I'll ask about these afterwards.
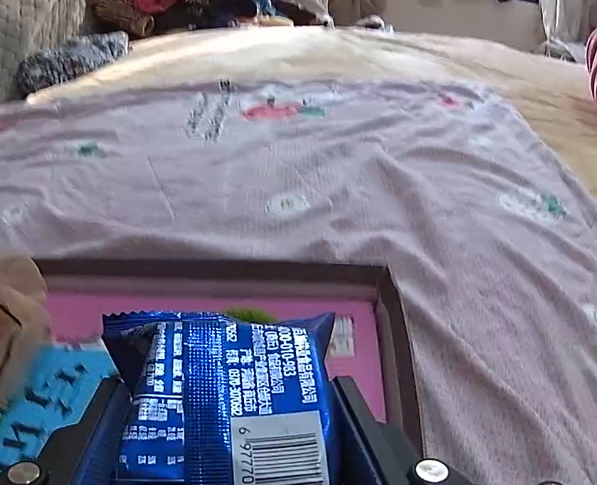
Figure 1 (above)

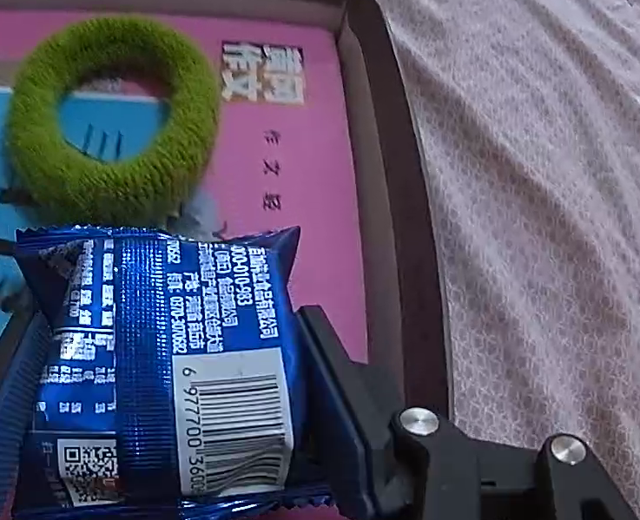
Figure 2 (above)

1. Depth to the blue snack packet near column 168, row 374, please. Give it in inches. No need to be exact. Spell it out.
four inches
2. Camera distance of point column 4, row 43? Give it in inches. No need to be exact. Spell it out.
seven inches
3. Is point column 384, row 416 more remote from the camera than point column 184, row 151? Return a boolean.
false
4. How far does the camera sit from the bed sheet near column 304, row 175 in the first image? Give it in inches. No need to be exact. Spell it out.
sixteen inches
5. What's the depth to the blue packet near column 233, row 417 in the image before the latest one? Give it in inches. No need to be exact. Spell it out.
four inches
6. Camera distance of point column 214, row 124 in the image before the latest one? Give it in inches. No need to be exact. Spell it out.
twenty-one inches
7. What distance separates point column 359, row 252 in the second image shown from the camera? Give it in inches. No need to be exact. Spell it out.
six inches
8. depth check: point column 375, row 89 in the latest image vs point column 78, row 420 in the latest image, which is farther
point column 375, row 89 in the latest image
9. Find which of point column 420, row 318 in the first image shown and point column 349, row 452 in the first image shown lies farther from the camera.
point column 420, row 318 in the first image shown
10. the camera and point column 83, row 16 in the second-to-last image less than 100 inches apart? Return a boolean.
true
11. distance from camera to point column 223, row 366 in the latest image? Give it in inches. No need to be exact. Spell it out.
four inches
